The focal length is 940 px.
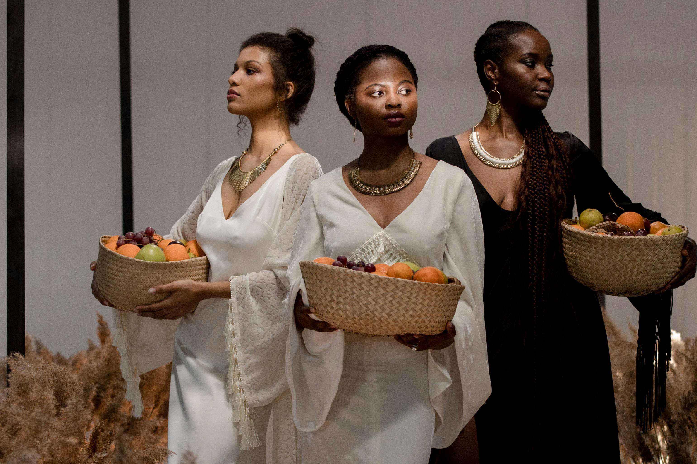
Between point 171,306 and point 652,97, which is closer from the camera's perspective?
point 171,306

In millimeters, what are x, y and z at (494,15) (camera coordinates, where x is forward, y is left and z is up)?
(6758, -1051, 1558)

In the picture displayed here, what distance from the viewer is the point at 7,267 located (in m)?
3.78

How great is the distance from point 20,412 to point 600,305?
2.18 metres

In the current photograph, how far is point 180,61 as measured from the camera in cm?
680

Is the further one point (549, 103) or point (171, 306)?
point (549, 103)

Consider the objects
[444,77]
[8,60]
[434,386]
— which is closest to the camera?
[434,386]

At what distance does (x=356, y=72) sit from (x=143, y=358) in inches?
56.9

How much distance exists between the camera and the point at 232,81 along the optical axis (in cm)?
339

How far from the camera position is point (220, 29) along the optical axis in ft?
22.2

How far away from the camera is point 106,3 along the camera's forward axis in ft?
22.7

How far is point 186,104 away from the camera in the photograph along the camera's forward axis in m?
6.81

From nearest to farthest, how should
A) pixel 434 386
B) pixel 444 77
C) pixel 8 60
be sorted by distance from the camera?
pixel 434 386
pixel 8 60
pixel 444 77

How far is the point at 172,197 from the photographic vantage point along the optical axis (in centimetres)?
686

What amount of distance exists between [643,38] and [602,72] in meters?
0.38

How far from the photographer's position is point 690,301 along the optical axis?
22.4ft

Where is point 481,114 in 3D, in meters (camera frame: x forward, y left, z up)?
(6.65, -0.94, 0.83)

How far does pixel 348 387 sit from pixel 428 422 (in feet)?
0.85

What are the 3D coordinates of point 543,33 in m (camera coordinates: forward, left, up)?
(6.81, -1.42, 1.45)

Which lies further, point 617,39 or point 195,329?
point 617,39

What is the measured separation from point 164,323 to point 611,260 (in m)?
1.67

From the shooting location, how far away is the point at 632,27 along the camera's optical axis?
6.80m

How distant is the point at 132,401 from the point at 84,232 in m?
3.56
